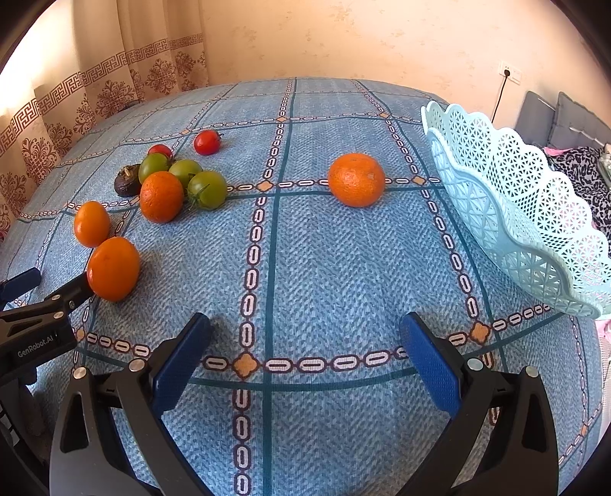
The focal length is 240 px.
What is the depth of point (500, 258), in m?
0.090
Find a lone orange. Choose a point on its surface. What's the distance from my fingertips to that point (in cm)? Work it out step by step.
Where the fingertips would meet: pixel (304, 315), depth ≈ 12.9 cm
Lone orange: pixel (356, 179), depth ≈ 13.8 cm
Forward = object depth - fingertip depth = 13.8 - 12.9 = 0.9 cm
Right of the fingertips ≈ 3.2 cm
Down from the fingertips ≈ -8.0 cm
Total distance = sqrt(forward^2 + right^2 + down^2) = sqrt(0.9^2 + 3.2^2 + (-8.0)^2) = 8.7 cm
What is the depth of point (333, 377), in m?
0.096
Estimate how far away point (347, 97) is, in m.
0.294
